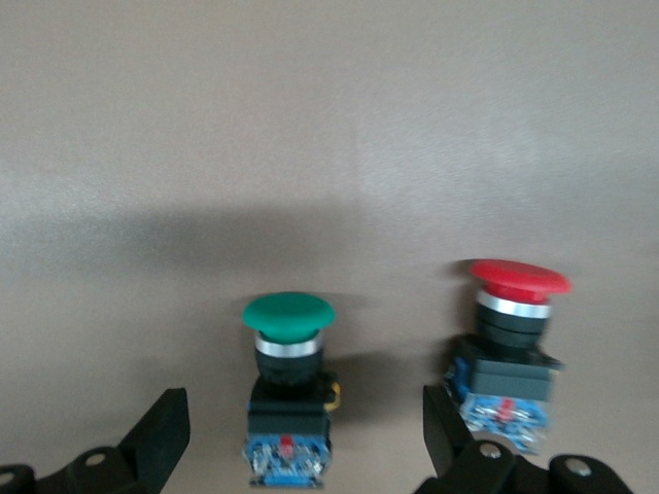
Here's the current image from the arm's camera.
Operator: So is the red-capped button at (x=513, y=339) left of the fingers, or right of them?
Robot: right
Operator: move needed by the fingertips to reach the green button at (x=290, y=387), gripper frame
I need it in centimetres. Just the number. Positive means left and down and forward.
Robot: (0.6, -0.2, 0.2)
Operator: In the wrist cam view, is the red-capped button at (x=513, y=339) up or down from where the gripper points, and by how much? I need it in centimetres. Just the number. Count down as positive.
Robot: -2.3
